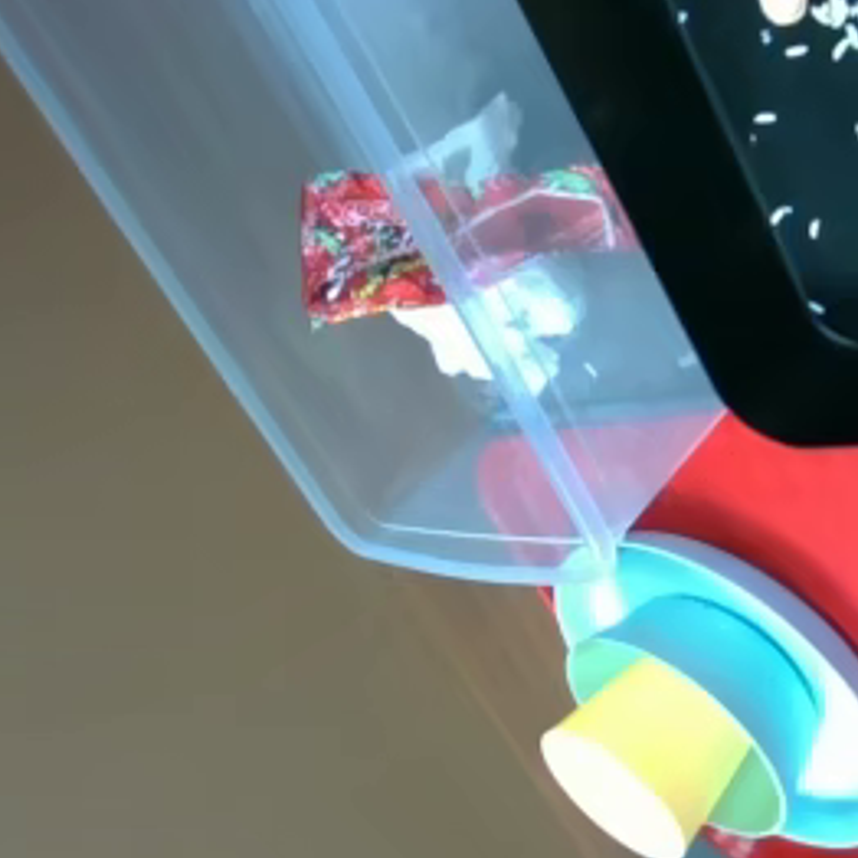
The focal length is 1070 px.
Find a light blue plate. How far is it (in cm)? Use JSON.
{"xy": [843, 774], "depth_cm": 46.3}
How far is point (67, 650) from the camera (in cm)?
63.4
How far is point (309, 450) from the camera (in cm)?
44.4
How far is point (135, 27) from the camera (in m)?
0.402
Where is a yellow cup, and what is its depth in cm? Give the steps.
Pixel: (646, 754)
Edge pixels: (583, 703), (713, 807)
Apparent size = √((713 − 583)² + (807 − 703)²) = 166 px
Physical size ≈ 6.9 cm
Distance = focal length × physical size ÷ apparent size = 1070 × 6.9 ÷ 166 = 44.5 cm
